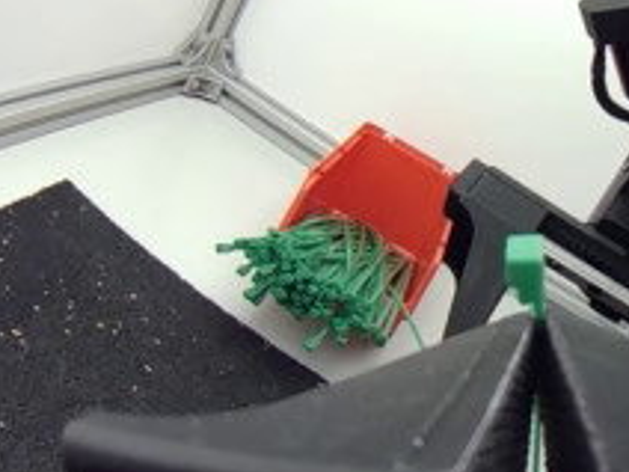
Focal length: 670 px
For point (81, 236) versus the red plastic box at pixel (381, 191), the deeper object is the red plastic box at pixel (381, 191).
For point (13, 369) versus point (407, 434), the deeper object is point (13, 369).
For point (520, 60) versus point (75, 339), the deeper object is point (520, 60).
The distance from the camera to point (203, 161) is 80 cm.
From where the picture was taken, point (126, 158) is about 73 cm away.
